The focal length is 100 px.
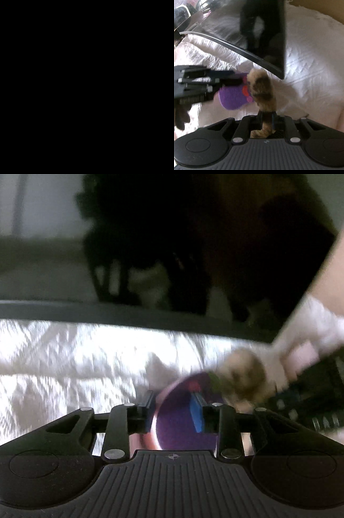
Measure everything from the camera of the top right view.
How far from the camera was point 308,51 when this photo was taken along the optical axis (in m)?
0.140

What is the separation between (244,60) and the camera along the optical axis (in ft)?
0.716

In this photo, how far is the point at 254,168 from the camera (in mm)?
32

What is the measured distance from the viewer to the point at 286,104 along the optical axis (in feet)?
0.564

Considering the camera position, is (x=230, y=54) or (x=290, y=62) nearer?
(x=290, y=62)

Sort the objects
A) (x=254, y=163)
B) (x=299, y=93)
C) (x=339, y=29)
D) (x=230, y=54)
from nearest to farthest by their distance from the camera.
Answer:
1. (x=254, y=163)
2. (x=339, y=29)
3. (x=299, y=93)
4. (x=230, y=54)

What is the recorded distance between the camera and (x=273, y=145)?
0.159 ft

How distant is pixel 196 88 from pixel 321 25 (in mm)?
211

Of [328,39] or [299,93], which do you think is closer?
[328,39]

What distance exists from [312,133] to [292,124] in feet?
0.066

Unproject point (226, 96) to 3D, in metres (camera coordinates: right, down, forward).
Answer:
(-0.066, 0.022, 0.187)

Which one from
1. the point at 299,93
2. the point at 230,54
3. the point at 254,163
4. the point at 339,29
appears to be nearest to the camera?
the point at 254,163

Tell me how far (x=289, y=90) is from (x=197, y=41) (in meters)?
0.374

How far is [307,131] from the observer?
0.059m

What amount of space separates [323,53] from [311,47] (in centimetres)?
2.1

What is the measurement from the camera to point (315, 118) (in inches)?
5.80

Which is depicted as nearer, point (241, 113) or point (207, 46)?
point (241, 113)

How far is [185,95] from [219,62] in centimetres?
14.8

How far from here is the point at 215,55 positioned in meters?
0.242

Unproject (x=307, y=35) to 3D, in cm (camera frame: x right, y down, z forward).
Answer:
(7.6, -8.0, 12.6)

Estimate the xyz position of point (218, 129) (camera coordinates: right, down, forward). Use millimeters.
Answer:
(-34, 36, 68)

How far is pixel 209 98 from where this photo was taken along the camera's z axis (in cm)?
12.4

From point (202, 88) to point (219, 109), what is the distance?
0.322ft
